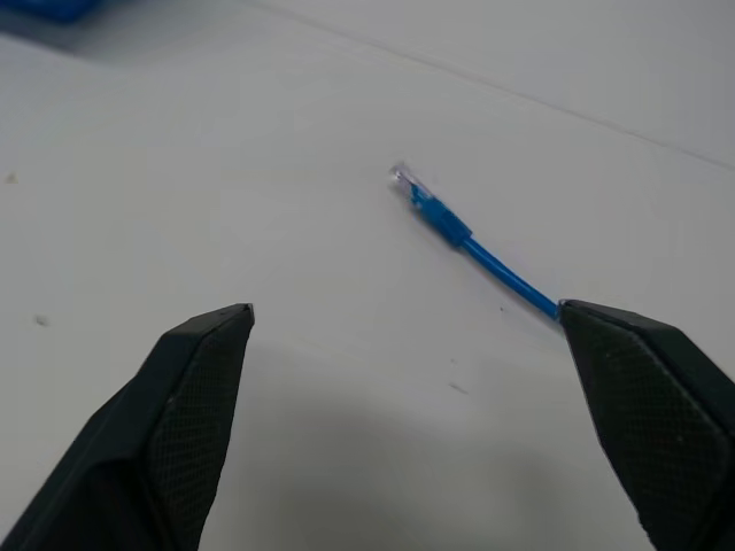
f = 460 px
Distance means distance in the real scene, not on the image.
distance between the spot at pixel (x=407, y=227) and the spot at pixel (x=176, y=421) - 13 cm
the spot at pixel (x=225, y=419) camera distance - 8 cm
depth order the spot at pixel (x=209, y=495) vs the spot at pixel (x=407, y=227) - farther - the spot at pixel (x=407, y=227)
viewer distance to the spot at pixel (x=245, y=352) - 10 cm
the spot at pixel (x=635, y=366) depth - 7 cm
